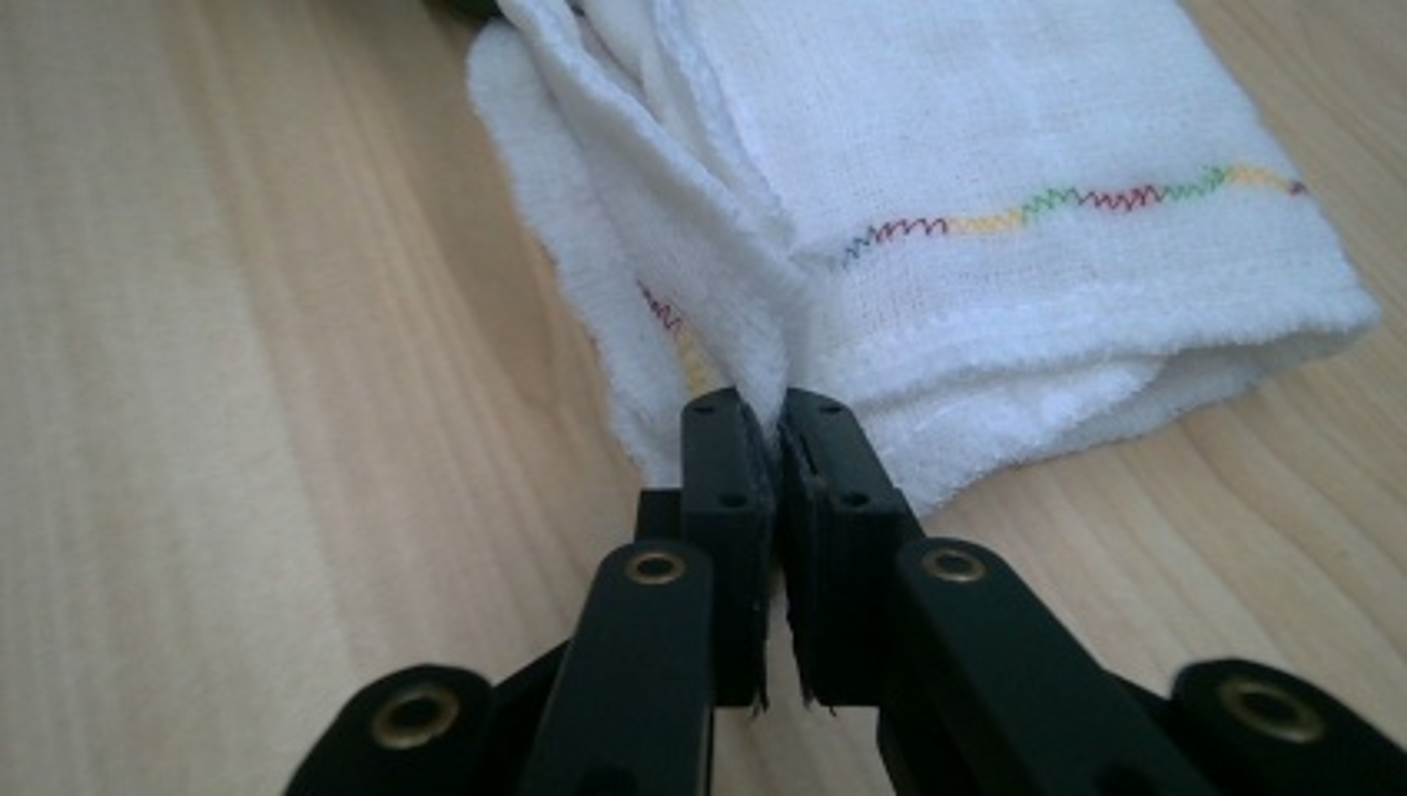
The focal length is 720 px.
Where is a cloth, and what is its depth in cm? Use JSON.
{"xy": [940, 210], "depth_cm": 12.0}
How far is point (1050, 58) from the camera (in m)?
0.15
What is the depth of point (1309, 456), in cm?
13.8
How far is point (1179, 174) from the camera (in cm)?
12.9
